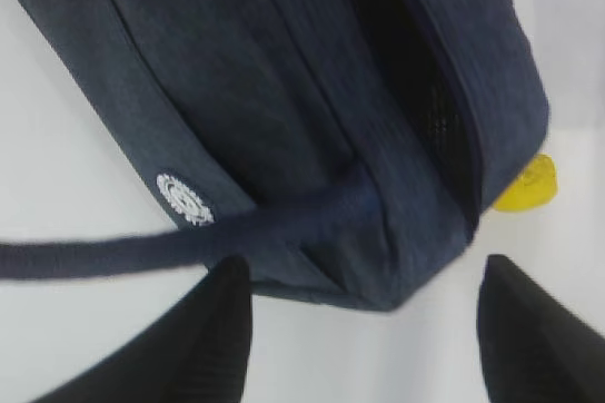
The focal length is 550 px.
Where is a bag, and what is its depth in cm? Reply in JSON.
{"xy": [307, 70], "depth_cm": 14.9}
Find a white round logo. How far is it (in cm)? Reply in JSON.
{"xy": [179, 195], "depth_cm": 24.3}
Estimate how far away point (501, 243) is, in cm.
43.9
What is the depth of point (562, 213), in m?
0.480
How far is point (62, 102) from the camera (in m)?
0.285
